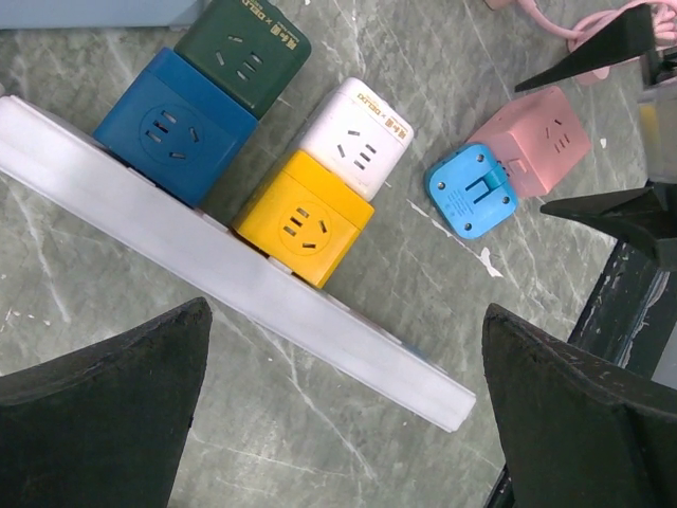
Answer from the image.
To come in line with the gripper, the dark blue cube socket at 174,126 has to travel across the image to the right.
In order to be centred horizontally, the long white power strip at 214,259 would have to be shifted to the right.
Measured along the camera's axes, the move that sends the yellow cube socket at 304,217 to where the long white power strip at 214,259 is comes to 4 cm to the left, 2 cm down and 3 cm back.
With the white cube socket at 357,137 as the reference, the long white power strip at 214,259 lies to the left in the picture.
